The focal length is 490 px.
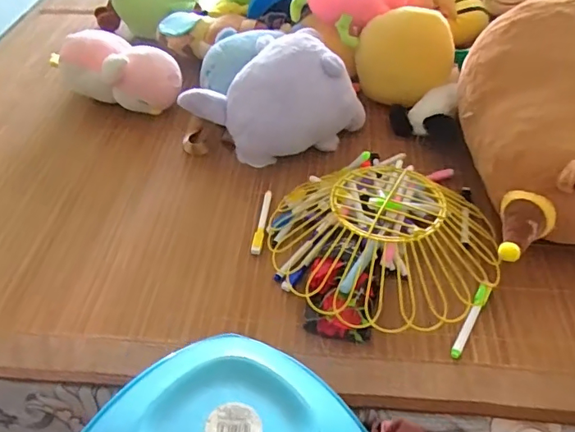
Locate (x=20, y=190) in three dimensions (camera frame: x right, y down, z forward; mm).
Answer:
(-399, -37, 740)

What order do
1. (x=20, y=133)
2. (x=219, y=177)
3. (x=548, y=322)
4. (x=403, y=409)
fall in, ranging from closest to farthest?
(x=403, y=409)
(x=548, y=322)
(x=219, y=177)
(x=20, y=133)

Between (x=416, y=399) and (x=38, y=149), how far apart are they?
2.237 feet

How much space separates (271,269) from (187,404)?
0.24 m

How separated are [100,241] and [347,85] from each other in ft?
1.36

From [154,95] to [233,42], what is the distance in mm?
159

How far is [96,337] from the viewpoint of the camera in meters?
0.56

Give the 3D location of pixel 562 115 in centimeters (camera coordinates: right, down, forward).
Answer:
(31.9, -11.7, 57.5)

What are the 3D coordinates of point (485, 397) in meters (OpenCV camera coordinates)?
(0.200, 0.184, 0.502)

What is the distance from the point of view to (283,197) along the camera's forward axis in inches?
27.82

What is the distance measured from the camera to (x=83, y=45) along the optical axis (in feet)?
2.73

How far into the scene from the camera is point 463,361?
53.1 cm

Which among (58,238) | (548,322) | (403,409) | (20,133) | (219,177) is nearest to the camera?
(403,409)

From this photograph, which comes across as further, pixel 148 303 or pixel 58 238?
pixel 58 238

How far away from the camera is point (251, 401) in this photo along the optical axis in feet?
1.33

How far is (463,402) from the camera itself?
1.642 ft

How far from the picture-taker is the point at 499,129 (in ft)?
2.02

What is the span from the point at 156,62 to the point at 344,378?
1.885 feet

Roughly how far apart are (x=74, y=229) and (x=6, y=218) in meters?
0.11

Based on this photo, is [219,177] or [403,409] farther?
[219,177]

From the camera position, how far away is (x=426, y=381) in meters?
0.52

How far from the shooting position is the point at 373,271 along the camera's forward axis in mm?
556

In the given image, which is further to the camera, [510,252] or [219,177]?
[219,177]
